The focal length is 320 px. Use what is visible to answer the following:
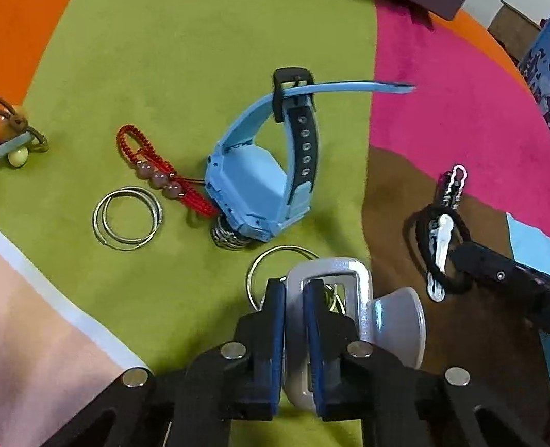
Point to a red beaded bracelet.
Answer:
[155, 171]

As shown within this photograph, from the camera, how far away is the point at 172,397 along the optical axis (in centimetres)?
6.8

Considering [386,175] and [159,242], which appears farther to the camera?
[386,175]

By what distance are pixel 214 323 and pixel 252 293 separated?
0.02 metres

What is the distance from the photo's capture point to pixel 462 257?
6.31 inches

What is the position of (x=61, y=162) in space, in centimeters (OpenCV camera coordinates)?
(-10.7, -2.9, 12.9)

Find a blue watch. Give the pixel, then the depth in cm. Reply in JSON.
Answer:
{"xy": [263, 179], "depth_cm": 15.4}

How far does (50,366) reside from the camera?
85mm

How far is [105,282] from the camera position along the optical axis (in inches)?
4.69

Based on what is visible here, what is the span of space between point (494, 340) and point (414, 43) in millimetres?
220

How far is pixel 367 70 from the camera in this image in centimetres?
18.7

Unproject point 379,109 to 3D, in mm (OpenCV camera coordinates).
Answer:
(67, -74, 188)

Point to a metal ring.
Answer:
[263,262]

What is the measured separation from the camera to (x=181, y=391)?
0.07 meters

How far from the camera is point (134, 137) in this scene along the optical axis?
0.491ft

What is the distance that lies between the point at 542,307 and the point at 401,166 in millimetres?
121

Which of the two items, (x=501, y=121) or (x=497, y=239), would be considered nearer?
(x=497, y=239)

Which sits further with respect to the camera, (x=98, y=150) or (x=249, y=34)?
(x=249, y=34)

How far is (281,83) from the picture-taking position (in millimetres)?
113

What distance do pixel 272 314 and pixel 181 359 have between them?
48 millimetres
